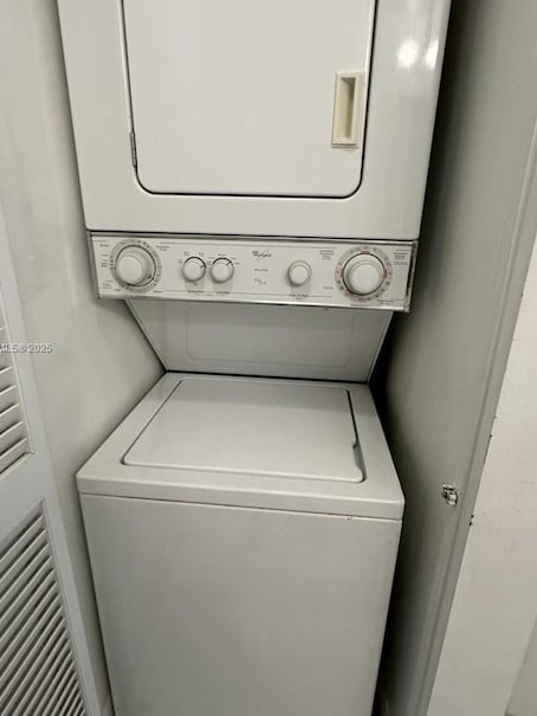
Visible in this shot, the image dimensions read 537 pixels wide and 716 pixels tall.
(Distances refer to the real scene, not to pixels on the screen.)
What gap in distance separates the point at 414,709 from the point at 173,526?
0.76 meters

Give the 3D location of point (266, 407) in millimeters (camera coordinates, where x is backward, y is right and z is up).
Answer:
(-1310, -5, -152)

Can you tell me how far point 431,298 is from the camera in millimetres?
1108

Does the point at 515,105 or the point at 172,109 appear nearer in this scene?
the point at 515,105

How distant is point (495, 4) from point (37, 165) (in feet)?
3.25

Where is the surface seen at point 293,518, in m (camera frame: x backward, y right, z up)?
(-0.97, 0.06, -0.37)

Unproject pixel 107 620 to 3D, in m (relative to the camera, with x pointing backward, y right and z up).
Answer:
(-1.17, -0.44, -0.71)

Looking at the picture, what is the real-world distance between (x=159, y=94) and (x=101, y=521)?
1.00 metres

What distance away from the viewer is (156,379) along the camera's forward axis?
4.99 feet

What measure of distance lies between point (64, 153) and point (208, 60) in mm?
405

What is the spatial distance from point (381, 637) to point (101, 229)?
1.25 metres

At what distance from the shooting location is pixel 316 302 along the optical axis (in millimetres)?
1072

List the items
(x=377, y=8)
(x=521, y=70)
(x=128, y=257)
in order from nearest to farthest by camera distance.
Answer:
(x=521, y=70), (x=377, y=8), (x=128, y=257)

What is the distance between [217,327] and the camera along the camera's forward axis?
53.3 inches

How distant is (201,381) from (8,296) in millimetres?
758

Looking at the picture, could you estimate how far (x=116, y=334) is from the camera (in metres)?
1.28

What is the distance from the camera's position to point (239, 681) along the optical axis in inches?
46.7

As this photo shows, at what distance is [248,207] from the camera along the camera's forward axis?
99 cm

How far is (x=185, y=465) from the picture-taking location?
3.41 ft

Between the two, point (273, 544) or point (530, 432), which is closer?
point (530, 432)

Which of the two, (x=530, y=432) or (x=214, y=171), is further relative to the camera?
(x=214, y=171)

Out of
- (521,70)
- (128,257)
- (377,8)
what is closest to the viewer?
(521,70)

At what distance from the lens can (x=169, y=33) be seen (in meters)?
0.89
